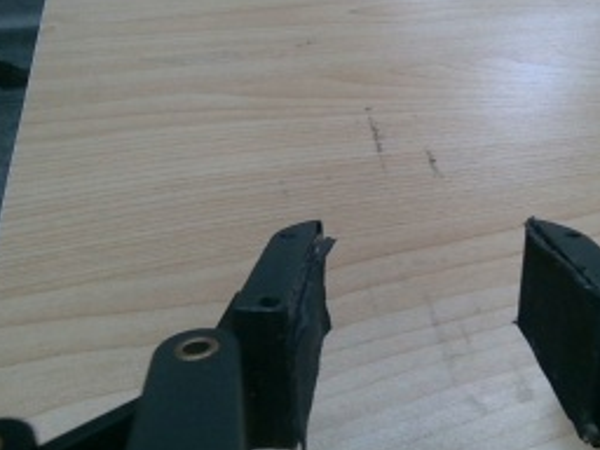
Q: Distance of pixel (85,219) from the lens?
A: Depth: 0.206m.
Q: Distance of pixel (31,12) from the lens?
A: Depth: 1.355m.
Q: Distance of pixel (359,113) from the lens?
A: Depth: 0.234m.
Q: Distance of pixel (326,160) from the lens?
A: Depth: 0.217m.
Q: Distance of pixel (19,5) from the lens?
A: Depth: 1.369m.
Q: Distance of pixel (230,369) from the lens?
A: Depth: 0.066m.
